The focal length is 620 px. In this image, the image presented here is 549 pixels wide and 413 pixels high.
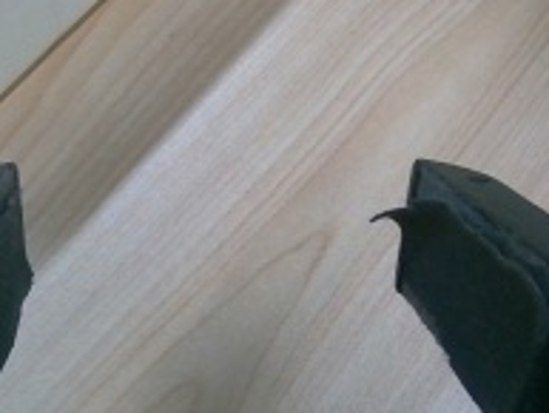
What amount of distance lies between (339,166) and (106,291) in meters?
0.068

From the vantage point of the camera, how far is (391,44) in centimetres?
18.3

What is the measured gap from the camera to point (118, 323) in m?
0.143

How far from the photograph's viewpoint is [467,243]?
75 mm

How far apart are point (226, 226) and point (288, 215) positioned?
16mm

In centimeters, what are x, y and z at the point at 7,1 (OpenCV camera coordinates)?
(-6.2, -4.8, 13.6)

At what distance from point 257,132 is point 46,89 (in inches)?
2.34

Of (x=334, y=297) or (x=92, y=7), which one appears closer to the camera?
(x=334, y=297)

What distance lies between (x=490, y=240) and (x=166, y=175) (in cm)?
10.2

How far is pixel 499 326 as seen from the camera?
0.069 meters

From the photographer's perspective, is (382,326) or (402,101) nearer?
(382,326)

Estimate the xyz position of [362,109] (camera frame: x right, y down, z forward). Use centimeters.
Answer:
(2.3, -2.6, 17.4)

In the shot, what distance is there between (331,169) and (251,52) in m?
0.041

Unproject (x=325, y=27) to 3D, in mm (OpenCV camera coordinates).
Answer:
(14, -51, 183)

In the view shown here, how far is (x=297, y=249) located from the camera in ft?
0.511

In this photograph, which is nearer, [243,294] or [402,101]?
[243,294]

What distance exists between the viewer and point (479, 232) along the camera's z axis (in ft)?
0.242

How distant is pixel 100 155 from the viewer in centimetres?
15.9

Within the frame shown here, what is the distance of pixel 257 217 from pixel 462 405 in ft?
0.208

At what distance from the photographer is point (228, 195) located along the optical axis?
15.9 centimetres

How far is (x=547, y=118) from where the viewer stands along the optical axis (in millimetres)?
179
